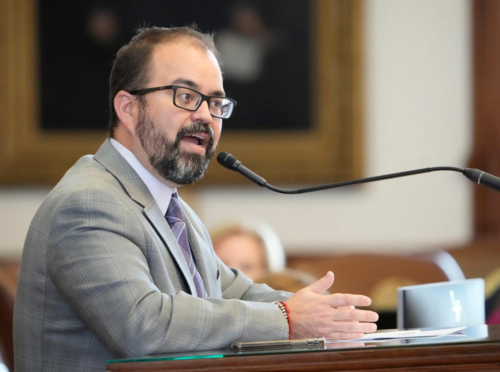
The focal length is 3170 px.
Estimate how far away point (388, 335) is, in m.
4.959
